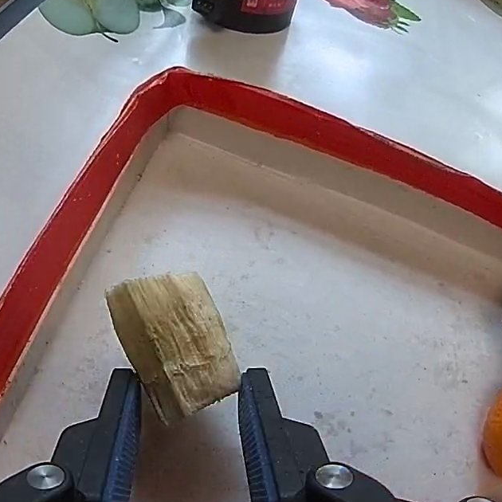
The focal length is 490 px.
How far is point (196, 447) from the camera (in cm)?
13.0
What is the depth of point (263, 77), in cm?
22.2
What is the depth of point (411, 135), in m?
0.21
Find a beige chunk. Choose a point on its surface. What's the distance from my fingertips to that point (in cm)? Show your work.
Where the fingertips would meet: pixel (186, 384), depth ≈ 13.1 cm
Beige chunk: pixel (165, 318), depth ≈ 11.4 cm
Forward = object depth - fingertip depth = 11.4 - 13.1 = -1.7 cm
Right of the fingertips ≈ -0.5 cm
Down from the fingertips ≈ -2.0 cm
Total distance = sqrt(forward^2 + right^2 + down^2) = sqrt((-1.7)^2 + (-0.5)^2 + (-2.0)^2) = 2.7 cm
